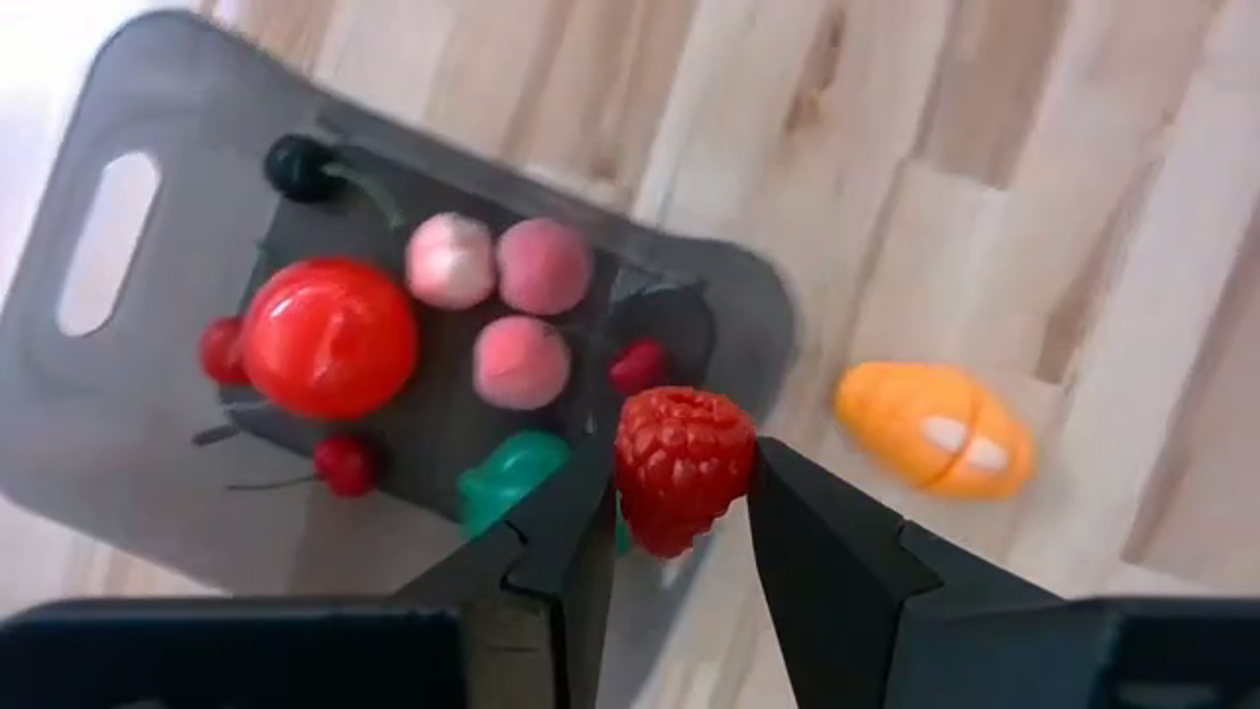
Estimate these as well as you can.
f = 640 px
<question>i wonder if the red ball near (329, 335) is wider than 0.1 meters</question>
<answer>no</answer>
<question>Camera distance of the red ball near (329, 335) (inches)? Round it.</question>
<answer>about 8 inches</answer>
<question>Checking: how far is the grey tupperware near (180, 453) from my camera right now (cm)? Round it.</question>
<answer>about 25 centimeters</answer>
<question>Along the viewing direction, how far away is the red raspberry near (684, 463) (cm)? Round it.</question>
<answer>about 10 centimeters</answer>
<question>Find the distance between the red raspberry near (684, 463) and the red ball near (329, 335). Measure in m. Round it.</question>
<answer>about 0.15 meters</answer>
